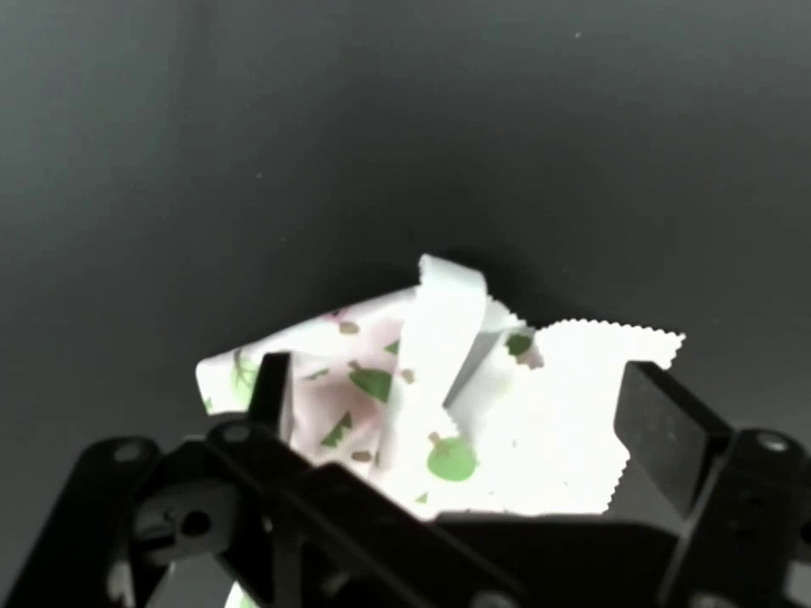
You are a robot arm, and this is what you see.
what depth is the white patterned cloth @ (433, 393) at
157 millimeters
